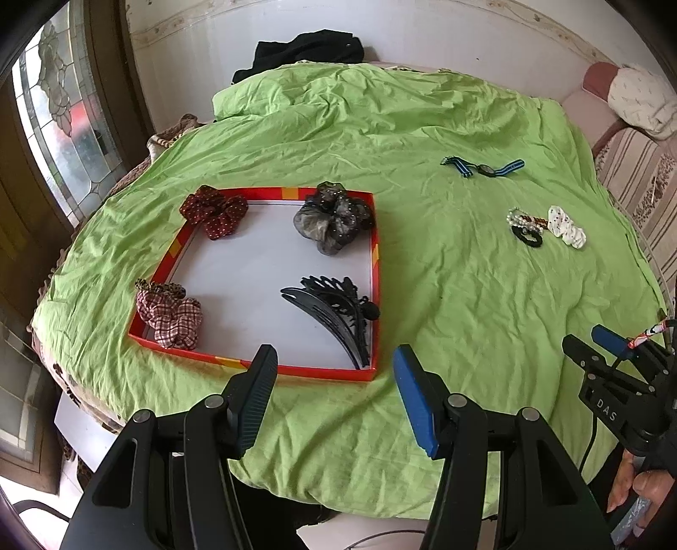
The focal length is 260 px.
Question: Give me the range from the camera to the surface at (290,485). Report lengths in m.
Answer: 0.171 m.

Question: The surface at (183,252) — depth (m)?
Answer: 0.316 m.

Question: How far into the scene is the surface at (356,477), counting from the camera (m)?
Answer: 0.177 m.

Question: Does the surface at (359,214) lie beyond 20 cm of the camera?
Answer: Yes.

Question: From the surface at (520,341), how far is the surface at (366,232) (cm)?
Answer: 23.8 cm.

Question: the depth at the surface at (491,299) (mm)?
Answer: 279 mm.

